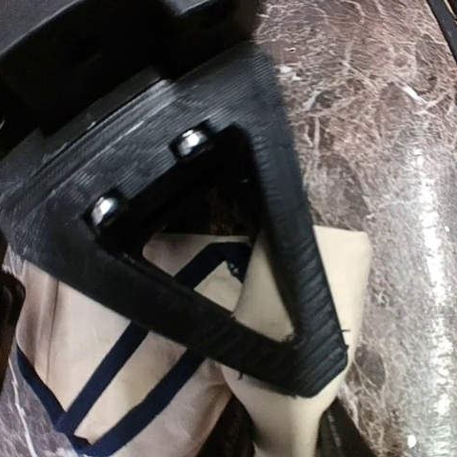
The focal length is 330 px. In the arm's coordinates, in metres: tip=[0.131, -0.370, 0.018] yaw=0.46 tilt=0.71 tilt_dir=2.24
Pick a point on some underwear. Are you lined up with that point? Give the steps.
Underwear: pixel (85, 333)
Spot straight below the gripper: (284, 402)
Gap right in the picture ≈ -0.086 m
Gap up in the picture ≈ 0.017 m
Picture right, in the arm's axes = (cos(yaw), sin(yaw)) = (cos(0.46), sin(0.46)) = (0.896, 0.444)
Picture up, in the arm's axes = (-sin(yaw), cos(yaw)) = (-0.444, 0.896)
Move = gap right × picture right + gap up × picture up = -0.086 × (0.896, 0.444) + 0.017 × (-0.444, 0.896) = (-0.085, -0.023) m
Goal = tip + move = (0.131, -0.370) + (-0.085, -0.023) = (0.046, -0.393) m
Distance to move = √((-0.085)² + (-0.023)²) = 0.088 m
Lined up (within 0.02 m)? 0.088 ≥ 0.02, so no
